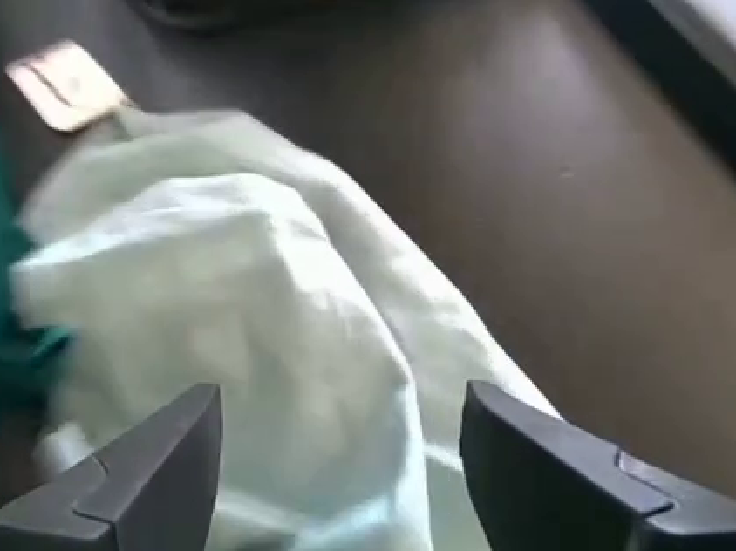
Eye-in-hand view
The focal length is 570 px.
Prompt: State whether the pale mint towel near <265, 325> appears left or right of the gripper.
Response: The pale mint towel near <265, 325>? left.

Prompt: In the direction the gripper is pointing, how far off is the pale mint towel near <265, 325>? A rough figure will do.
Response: Approx. 4 centimeters.

